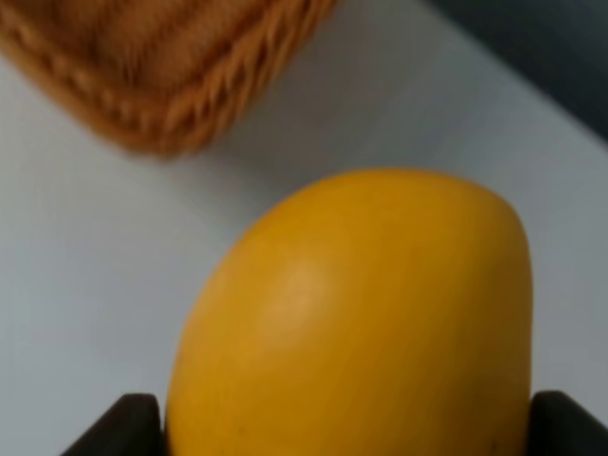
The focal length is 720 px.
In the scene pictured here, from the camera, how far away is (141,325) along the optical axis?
13.44 inches

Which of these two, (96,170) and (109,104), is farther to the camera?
(96,170)

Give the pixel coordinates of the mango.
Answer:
(356, 337)

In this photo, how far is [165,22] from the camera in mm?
354

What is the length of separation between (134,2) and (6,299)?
15.3 centimetres

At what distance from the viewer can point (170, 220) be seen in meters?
0.348

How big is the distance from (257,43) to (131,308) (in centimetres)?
14.1

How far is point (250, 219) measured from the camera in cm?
35.3

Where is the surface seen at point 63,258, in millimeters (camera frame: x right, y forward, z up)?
(-113, 342, -14)

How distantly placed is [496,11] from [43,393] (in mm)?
380

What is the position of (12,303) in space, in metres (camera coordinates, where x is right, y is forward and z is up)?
(-0.134, 0.337, -0.035)

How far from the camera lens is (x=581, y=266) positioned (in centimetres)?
36.8

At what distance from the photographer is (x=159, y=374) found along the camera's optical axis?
13.37 inches

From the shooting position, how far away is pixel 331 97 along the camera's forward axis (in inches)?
14.32

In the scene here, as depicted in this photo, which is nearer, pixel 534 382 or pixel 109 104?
pixel 109 104

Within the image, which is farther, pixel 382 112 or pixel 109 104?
pixel 382 112

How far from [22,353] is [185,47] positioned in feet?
0.536

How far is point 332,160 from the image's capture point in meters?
0.360
